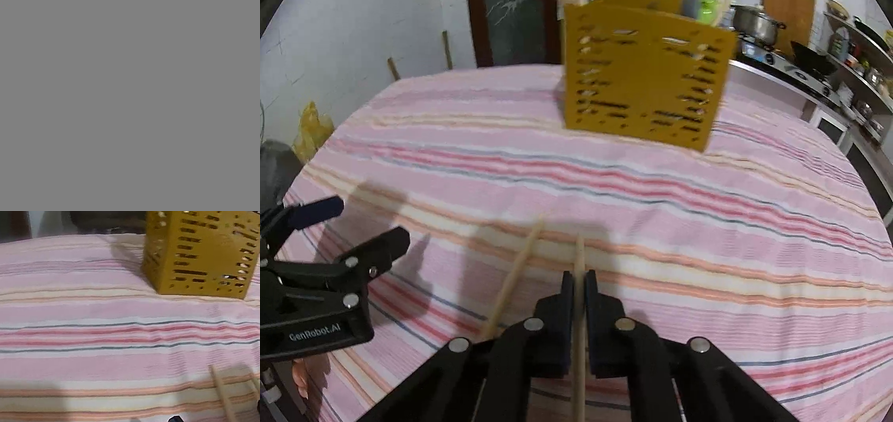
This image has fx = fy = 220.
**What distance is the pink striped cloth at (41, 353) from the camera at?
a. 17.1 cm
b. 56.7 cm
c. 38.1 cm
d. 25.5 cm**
a

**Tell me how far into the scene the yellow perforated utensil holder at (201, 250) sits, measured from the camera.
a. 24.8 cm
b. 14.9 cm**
a

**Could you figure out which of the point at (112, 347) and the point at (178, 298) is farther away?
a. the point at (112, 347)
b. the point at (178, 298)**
b

